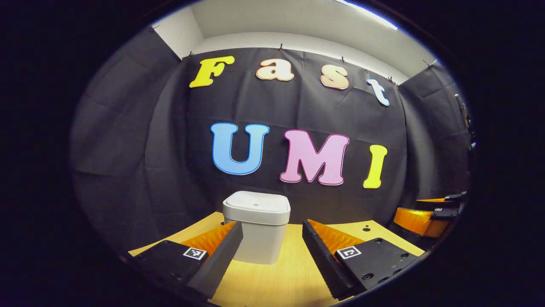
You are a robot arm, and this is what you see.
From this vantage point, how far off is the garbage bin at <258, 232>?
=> roughly 0.339 m
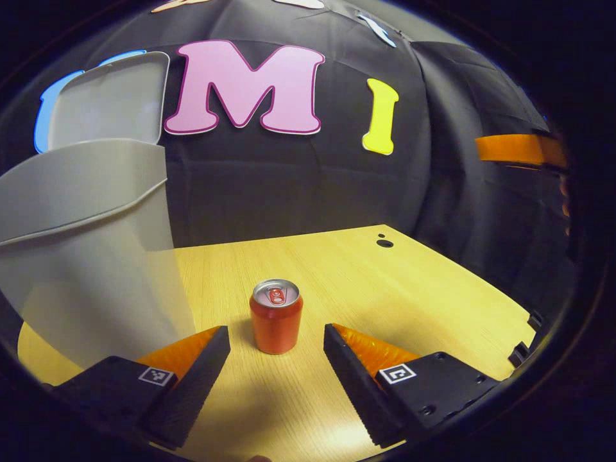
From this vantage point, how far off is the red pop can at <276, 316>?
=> roughly 0.214 m
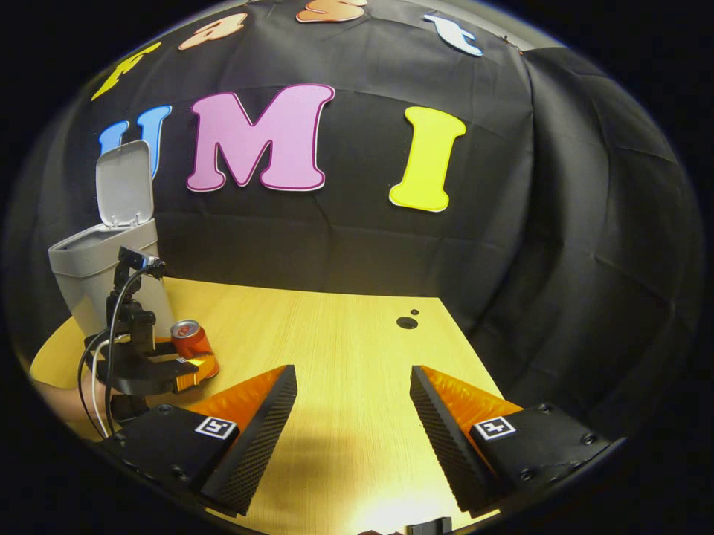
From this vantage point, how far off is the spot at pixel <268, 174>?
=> roughly 0.489 m
